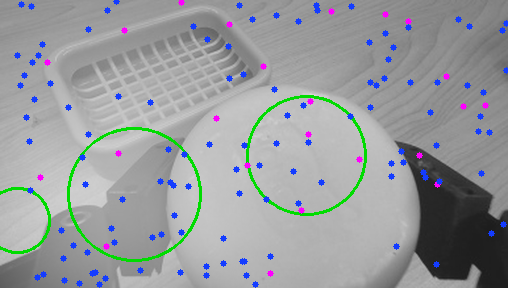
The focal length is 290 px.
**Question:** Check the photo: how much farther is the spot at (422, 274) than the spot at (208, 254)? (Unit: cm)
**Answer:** Just about 10 cm.

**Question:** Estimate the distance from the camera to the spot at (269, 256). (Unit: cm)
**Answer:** I'd estimate 6 cm.

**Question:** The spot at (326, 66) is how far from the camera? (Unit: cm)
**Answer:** About 23 cm from the camera.

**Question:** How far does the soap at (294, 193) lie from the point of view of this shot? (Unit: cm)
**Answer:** 7 cm, roughly.

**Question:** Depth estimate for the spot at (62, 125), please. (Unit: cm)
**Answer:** Around 18 cm.

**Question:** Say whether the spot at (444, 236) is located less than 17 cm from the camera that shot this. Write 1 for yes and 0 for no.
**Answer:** 1

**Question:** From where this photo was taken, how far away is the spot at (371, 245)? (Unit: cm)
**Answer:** The depth is 6 cm.

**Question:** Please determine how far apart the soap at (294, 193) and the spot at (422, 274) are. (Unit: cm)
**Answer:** ~14 cm

